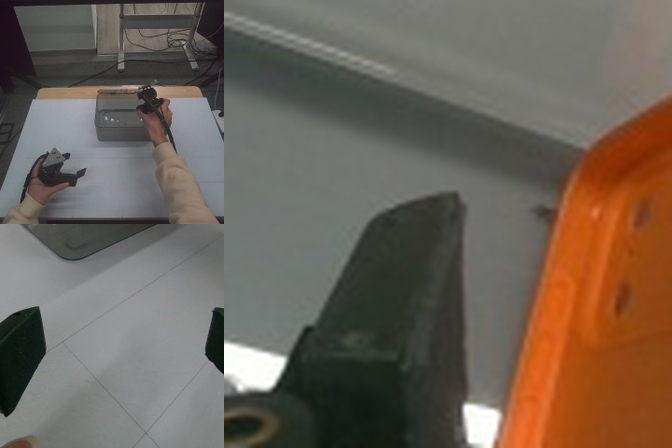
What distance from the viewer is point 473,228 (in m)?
0.215

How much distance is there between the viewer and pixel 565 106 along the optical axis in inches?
9.00

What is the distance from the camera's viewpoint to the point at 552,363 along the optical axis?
0.197m

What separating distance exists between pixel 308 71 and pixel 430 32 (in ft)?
0.102

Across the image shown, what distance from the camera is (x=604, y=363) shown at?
181 millimetres

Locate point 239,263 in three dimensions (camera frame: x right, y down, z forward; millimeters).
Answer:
(-44, 8, 207)

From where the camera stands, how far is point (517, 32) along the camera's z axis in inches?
9.27

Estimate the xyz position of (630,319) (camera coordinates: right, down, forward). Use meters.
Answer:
(0.035, 0.018, 0.178)

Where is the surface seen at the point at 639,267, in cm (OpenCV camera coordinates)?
(3.8, 0.9, 18.3)

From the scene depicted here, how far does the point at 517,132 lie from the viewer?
0.225 metres

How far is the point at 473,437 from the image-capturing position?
7.77 inches

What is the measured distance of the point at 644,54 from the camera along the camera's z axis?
0.237m

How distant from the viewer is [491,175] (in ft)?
0.722
